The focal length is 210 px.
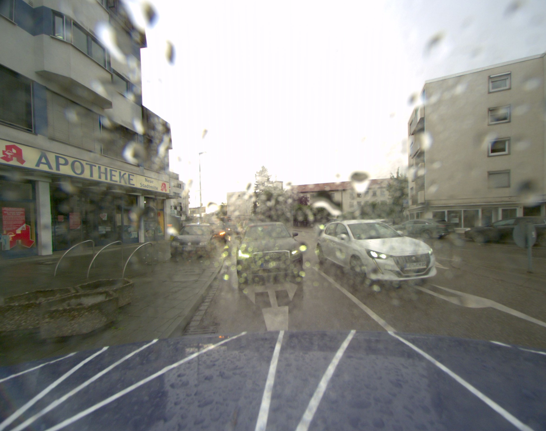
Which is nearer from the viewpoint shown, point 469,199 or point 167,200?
point 167,200

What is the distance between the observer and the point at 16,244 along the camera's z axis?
8490mm

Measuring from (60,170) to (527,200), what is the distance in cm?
3115

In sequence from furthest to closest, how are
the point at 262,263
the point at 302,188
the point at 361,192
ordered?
1. the point at 302,188
2. the point at 361,192
3. the point at 262,263

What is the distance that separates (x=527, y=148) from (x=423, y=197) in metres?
8.13

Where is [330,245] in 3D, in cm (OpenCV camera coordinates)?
(176, 90, 627)

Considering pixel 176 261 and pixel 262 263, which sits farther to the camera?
pixel 176 261

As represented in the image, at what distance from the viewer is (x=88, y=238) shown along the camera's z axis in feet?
44.2

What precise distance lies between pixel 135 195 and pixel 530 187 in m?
30.0

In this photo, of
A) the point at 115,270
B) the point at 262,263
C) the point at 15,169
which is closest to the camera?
the point at 262,263

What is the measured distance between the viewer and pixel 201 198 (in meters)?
21.0

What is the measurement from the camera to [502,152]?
2083 cm

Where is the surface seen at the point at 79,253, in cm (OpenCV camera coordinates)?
(-921, 185, 1047)

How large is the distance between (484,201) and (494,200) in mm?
691

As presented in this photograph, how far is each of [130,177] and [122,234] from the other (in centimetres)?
337

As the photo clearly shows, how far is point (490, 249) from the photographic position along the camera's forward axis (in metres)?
9.91

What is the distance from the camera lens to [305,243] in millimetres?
13601

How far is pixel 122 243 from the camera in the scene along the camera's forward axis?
12685 millimetres

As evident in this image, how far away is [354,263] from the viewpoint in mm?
4979

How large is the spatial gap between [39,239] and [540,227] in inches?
875

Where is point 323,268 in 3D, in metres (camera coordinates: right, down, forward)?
(1.68, 1.78, 6.84)

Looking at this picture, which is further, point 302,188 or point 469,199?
point 302,188

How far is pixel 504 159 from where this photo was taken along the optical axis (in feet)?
56.8
